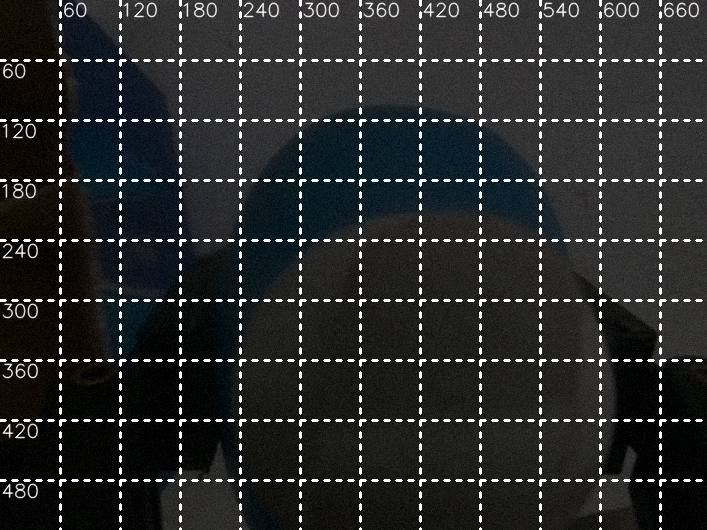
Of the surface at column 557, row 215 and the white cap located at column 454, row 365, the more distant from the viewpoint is the surface at column 557, row 215.
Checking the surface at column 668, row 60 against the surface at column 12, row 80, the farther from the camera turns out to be the surface at column 668, row 60.
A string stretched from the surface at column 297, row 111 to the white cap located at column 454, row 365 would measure 33 centimetres.
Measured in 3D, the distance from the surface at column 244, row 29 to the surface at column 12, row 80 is 16 centimetres.
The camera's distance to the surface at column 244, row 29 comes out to 36 centimetres.
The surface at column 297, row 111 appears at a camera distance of 36 centimetres.
